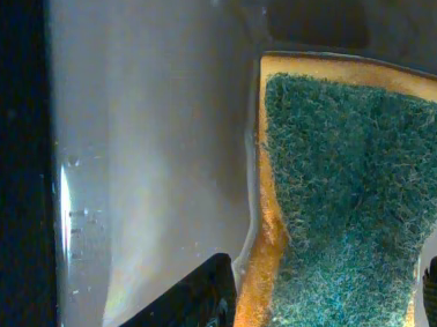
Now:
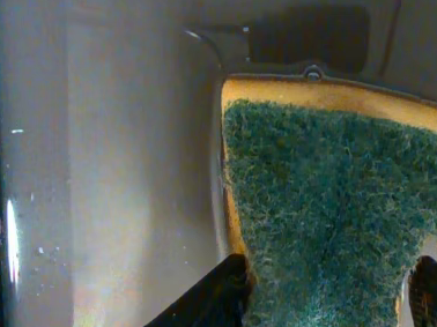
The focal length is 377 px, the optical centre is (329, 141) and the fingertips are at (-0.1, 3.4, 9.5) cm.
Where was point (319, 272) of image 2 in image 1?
[343, 237]
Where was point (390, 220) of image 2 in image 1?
[412, 189]
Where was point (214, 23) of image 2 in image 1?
[242, 1]
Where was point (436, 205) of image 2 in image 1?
out of view
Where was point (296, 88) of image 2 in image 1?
[329, 65]
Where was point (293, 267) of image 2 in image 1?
[321, 230]
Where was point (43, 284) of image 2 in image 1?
[86, 244]
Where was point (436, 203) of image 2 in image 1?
out of view
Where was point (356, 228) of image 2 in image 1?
[380, 196]
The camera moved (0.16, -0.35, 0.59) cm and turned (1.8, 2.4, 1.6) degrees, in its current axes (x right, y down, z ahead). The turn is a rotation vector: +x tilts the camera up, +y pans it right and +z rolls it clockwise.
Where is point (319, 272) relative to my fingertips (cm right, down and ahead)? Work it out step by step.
Match in image 1: (343, 237)
Lens distortion: small
Without the rotation = (343, 237) rotated by (-1.8, -2.4, -1.6) degrees = (330, 249)
Disparity in y = 249 − 272 = -23 px
Pixels from centre = 249 − 141 = 108 px
Depth = (focal length × move down − pixels from centre × move ahead) / disparity = (377 × (-0.35) − 108 × 0.59) / (-23) = (-131.95 − 63.72) / (-23) = -195.67 / (-23) = 8.5 cm
Right of the camera = (x − centre x) × depth / focal length = (319 − 329) × 8.5 / 377 = -0.2 cm
Down from the camera = (y − centre y) × depth / focal length = (272 − 141) × 8.5 / 377 = 3.0 cm
From the fingertips = (right, down, depth) − fingertips = (-0.2, 3.0, 8.5) − (-0.1, 3.4, 9.5) = (-0.1, -0.4, -1.0) cm
If I closed now, would that point be between the fingertips? yes
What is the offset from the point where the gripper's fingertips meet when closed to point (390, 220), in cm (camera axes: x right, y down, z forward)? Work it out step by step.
Match in image 1: (412, 189)
Lens distortion: small
Without the rotation = (412, 189) rotated by (-1.8, -2.4, -1.6) degrees = (397, 199)
Disparity in y = 199 − 220 = -21 px
Pixels from centre = 199 − 141 = 58 px
Depth = (focal length × move down − pixels from centre × move ahead) / disparity = (377 × (-0.35) − 58 × 0.59) / (-21) = (-131.95 − 34.22) / (-21) = -166.17 / (-21) = 7.9 cm
Right of the camera = (x − centre x) × depth / focal length = (390 − 329) × 7.9 / 377 = 1.3 cm
Down from the camera = (y − centre y) × depth / focal length = (220 − 141) × 7.9 / 377 = 1.7 cm
From the fingertips = (right, down, depth) − fingertips = (1.3, 1.7, 7.9) − (-0.1, 3.4, 9.5) = (1.4, -1.7, -1.6) cm
If I closed now, would that point be between the fingertips? no
